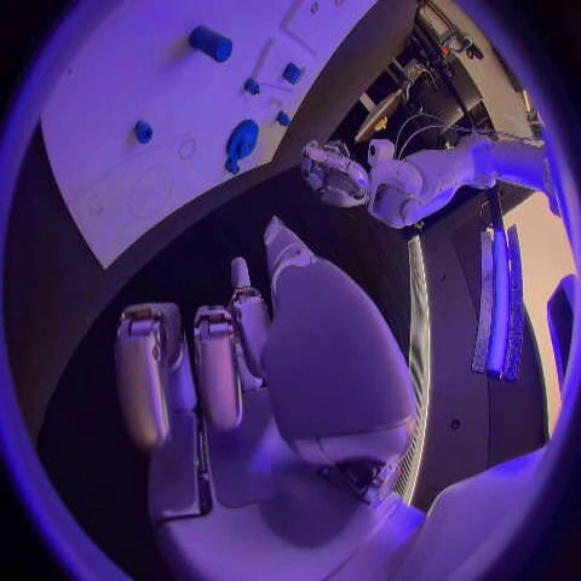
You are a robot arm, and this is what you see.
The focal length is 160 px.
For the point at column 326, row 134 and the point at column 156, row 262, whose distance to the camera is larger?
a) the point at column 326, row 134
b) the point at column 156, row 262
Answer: a
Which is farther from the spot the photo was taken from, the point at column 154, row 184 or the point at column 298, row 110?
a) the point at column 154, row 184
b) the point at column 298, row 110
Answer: b
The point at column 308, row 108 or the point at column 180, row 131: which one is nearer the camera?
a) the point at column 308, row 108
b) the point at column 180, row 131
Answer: b
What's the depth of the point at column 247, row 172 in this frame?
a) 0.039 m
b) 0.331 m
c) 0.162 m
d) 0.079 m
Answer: b
